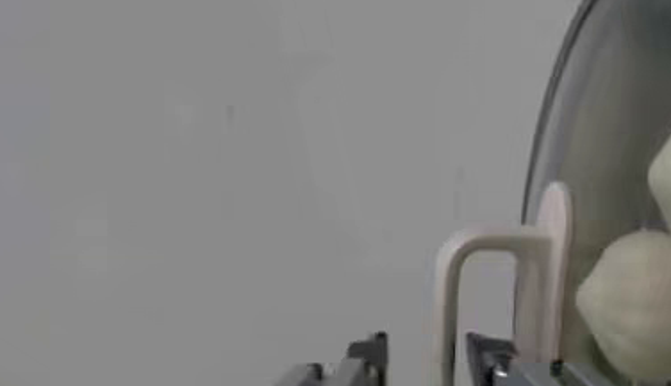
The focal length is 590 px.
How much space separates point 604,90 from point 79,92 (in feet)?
1.583

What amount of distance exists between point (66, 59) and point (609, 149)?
499 millimetres

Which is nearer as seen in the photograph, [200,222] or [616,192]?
[616,192]

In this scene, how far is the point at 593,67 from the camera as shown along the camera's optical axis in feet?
0.879

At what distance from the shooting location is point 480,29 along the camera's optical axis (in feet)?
1.774

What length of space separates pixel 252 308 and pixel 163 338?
9.1 cm

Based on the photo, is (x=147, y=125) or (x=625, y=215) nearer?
(x=625, y=215)

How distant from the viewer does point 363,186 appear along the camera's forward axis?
21.65 inches

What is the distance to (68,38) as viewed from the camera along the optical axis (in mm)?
582

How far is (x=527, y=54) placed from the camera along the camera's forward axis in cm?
53.7

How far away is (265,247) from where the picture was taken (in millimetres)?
558

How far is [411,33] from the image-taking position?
0.547m

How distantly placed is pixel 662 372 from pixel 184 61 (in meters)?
0.470

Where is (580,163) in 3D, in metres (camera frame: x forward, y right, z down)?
(0.303, 0.132, -0.016)

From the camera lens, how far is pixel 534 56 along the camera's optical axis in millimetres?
536

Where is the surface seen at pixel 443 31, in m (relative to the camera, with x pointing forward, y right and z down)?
(0.544, 0.102, -0.150)

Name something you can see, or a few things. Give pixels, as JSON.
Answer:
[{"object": "white handle", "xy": [448, 297]}]

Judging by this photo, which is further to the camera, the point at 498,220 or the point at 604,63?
the point at 498,220
